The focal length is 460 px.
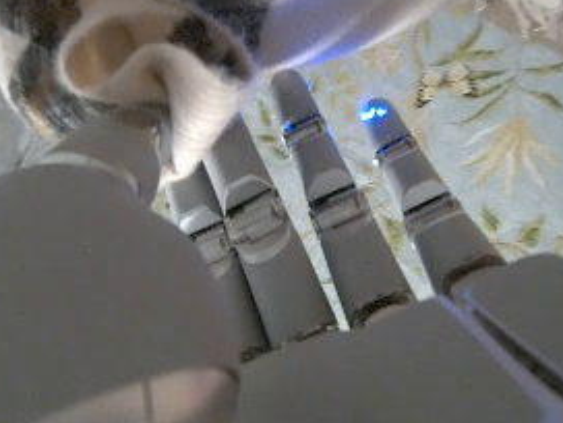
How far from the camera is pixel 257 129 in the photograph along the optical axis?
2.687ft

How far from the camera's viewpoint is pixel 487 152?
2.113ft

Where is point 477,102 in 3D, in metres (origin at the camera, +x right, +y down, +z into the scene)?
(0.269, -0.137, 0.653)

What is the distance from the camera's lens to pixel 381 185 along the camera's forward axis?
27.87 inches

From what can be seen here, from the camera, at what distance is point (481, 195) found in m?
0.644

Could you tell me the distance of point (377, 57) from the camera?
28.45 inches

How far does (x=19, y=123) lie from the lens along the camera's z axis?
1.131 meters

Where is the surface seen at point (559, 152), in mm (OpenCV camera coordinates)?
(353, -68, 605)

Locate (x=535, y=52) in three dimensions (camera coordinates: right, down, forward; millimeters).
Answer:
(331, -189, 625)

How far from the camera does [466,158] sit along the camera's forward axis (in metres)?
0.656

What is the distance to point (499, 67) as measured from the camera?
25.33 inches

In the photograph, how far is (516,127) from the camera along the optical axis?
629 mm
